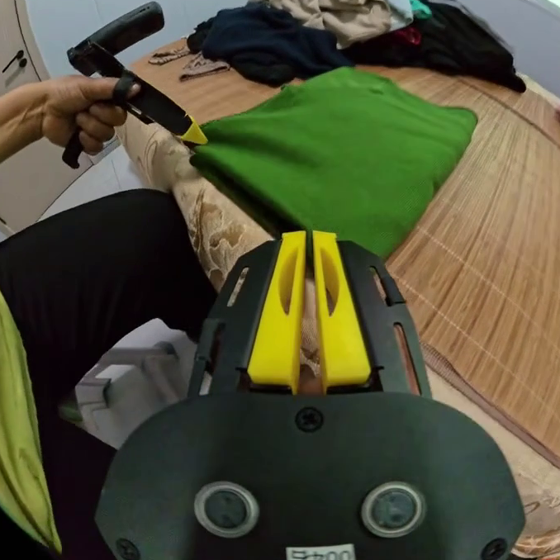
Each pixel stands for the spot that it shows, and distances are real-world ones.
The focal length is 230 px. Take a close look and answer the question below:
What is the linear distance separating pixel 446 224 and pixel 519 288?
0.121 metres

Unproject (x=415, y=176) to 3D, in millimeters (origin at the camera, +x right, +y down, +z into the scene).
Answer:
(150, -113, 208)

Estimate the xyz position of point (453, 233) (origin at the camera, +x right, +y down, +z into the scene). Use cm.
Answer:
(19.8, -4.8, 21.0)

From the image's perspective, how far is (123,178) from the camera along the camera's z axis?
1.186 metres

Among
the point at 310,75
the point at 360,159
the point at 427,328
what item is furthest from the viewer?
the point at 310,75

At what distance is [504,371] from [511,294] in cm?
8.7

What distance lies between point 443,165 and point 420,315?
0.630 ft

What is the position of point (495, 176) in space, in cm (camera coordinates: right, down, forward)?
(33.8, -15.4, 23.2)

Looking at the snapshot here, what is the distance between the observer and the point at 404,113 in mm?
244

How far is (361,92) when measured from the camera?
26.5 centimetres

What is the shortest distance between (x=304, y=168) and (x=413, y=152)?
14.0 cm

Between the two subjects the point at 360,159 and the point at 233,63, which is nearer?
the point at 360,159

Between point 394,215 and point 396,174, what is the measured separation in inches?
2.17

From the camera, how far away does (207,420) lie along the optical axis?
0.169 ft

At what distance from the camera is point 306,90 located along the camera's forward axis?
0.264 m

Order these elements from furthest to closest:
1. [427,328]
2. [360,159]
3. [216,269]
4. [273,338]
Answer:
[216,269] > [360,159] > [427,328] > [273,338]

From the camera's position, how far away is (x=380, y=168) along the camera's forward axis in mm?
214

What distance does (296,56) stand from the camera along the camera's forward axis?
14.09 inches

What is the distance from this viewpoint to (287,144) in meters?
0.231

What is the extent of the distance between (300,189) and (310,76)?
38.7 centimetres

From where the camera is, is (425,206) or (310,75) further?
(310,75)

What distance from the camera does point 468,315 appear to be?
0.174 metres
